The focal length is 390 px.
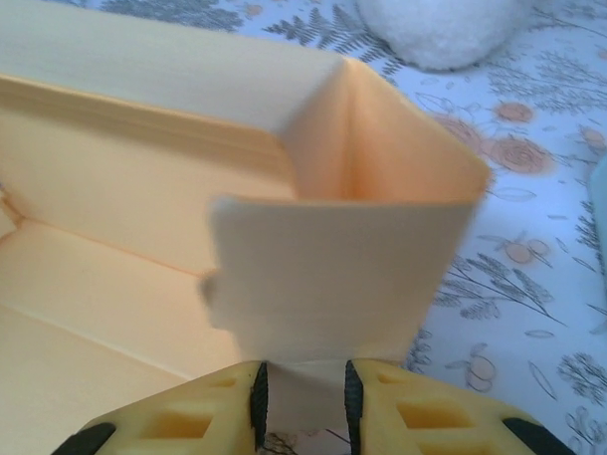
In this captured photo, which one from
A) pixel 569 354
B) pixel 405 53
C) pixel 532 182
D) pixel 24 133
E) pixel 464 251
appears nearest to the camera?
pixel 24 133

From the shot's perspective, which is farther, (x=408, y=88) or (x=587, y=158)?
(x=408, y=88)

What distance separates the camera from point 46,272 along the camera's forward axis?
162mm

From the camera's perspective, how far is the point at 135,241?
157 millimetres

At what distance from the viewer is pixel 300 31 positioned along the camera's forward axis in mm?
291

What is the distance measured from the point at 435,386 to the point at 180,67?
9.4cm

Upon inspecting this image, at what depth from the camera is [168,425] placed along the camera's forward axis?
6.9 cm

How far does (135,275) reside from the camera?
0.162m

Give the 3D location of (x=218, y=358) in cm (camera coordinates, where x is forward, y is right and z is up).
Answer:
(14.4, -3.2, -4.9)

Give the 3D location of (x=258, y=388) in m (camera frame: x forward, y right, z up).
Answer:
(0.081, -0.009, -0.034)

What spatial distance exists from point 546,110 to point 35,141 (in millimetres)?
268

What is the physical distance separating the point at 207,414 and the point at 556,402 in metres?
0.134

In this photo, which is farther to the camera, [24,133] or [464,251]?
[464,251]

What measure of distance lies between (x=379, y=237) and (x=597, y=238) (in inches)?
6.73

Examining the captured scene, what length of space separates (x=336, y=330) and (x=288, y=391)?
0.116 ft

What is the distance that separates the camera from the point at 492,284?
168 millimetres

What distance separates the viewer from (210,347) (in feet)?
0.478

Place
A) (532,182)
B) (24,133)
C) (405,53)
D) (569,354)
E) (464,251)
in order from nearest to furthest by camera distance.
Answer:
(24,133) → (569,354) → (464,251) → (532,182) → (405,53)

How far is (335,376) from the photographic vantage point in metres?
0.103

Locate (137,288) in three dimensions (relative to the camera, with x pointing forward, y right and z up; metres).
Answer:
(0.159, -0.068, -0.025)

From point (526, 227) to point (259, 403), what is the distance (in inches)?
6.33

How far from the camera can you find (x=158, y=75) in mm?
96

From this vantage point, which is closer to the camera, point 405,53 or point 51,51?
point 51,51
